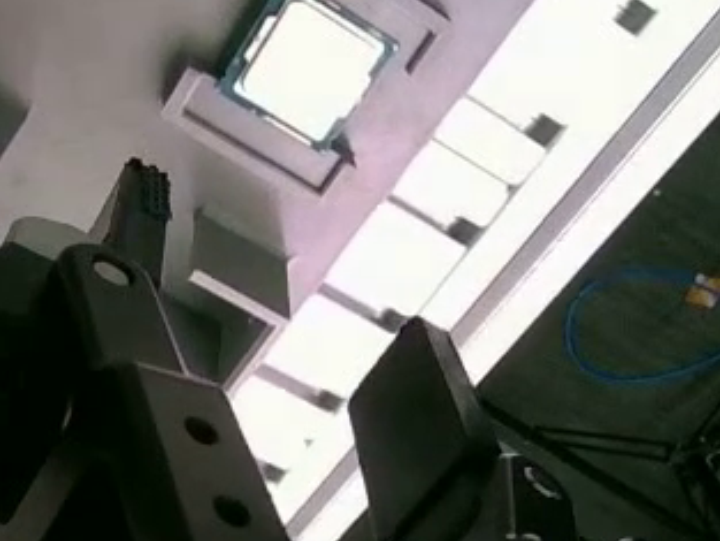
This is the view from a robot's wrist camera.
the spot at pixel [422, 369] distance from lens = 0.15 m
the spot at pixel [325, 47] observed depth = 0.26 m
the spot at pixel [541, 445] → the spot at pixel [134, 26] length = 1.24 m
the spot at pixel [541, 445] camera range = 1.41 m
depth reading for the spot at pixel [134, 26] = 0.26 m
